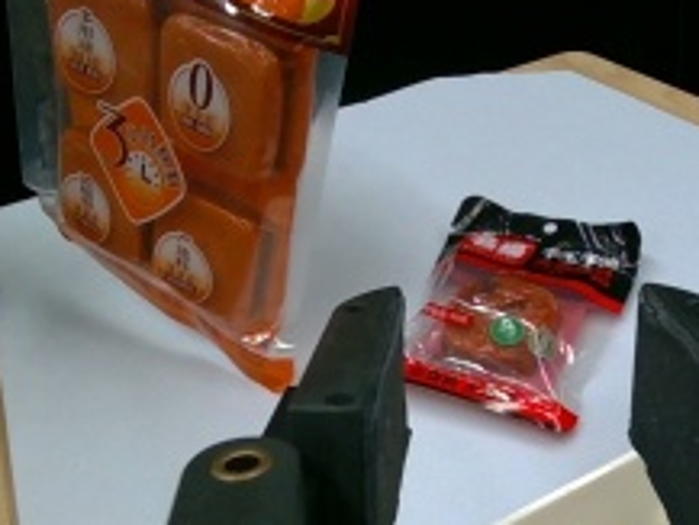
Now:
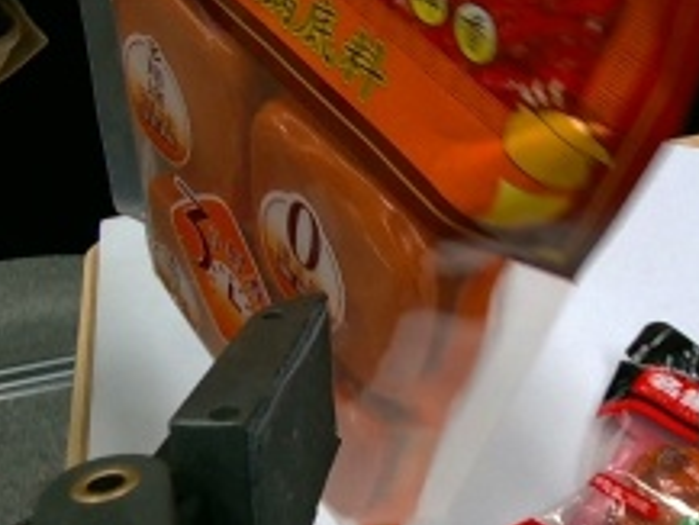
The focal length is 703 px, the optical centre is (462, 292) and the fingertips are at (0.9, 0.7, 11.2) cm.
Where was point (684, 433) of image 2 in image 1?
[498, 269]
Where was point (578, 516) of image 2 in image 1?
[418, 340]
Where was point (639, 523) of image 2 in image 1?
[462, 332]
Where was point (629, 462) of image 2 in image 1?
[454, 294]
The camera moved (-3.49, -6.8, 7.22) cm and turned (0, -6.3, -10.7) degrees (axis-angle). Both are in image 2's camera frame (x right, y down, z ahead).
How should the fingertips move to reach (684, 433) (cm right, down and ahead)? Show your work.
Same point in image 1: (498, 269)
Lens distortion: small
Without the rotation = (498, 269) rotated by (0, 6.3, 10.7) degrees = (580, 283)
Shift in y = 283 - 433 = -150 px
Pixels from centre = 283 - 292 = -9 px
Depth = (focal length * move down - pixels from centre * move ahead) / shift = (703 * (-6.8) - (-9) * 7.22) / (-150) = (-4780.4 - (-64.98)) / (-150) = -4715.42 / (-150) = 31.4 cm
Right of the camera = (x - centre x) * depth / focal length = (684 - 462) * 31.4 / 703 = 9.9 cm
Down from the camera = (y - centre y) * depth / focal length = (433 - 292) * 31.4 / 703 = 6.3 cm
Offset = (right, down, depth) - fingertips = (9.9, 6.3, 31.4) - (0.9, 0.7, 11.2) = (9.0, 5.6, 20.2) cm
Would closing now pinch that exact spot? no
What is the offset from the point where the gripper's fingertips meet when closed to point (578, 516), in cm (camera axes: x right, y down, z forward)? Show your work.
Same point in image 1: (418, 340)
Lens distortion: small
Without the rotation = (418, 340) rotated by (0, 6.3, 10.7) degrees = (487, 338)
Shift in y = 338 - 516 = -178 px
Pixels from centre = 338 - 292 = 46 px
Depth = (focal length * move down - pixels from centre * move ahead) / shift = (703 * (-6.8) - 46 * 7.22) / (-178) = (-4780.4 - 332.12) / (-178) = -5112.52 / (-178) = 28.7 cm
Right of the camera = (x - centre x) * depth / focal length = (578 - 462) * 28.7 / 703 = 4.7 cm
Down from the camera = (y - centre y) * depth / focal length = (516 - 292) * 28.7 / 703 = 9.1 cm
Offset = (right, down, depth) - fingertips = (4.7, 9.1, 28.7) - (0.9, 0.7, 11.2) = (3.8, 8.4, 17.5) cm
Would closing now pinch that exact spot? no
